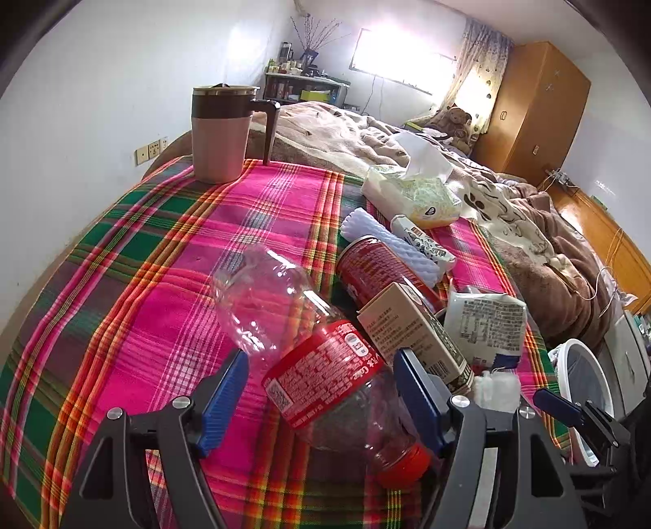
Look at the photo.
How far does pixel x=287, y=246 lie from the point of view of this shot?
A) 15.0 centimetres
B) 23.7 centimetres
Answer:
B) 23.7 centimetres
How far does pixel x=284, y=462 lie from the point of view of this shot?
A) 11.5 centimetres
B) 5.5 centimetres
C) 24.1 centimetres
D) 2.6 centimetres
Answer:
A) 11.5 centimetres
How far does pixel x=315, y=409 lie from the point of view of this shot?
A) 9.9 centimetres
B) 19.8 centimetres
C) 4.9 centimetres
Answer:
A) 9.9 centimetres
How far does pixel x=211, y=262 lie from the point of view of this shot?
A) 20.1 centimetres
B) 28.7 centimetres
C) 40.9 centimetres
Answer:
A) 20.1 centimetres
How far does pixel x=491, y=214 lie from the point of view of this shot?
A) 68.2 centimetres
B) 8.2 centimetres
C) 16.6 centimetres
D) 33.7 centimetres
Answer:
A) 68.2 centimetres
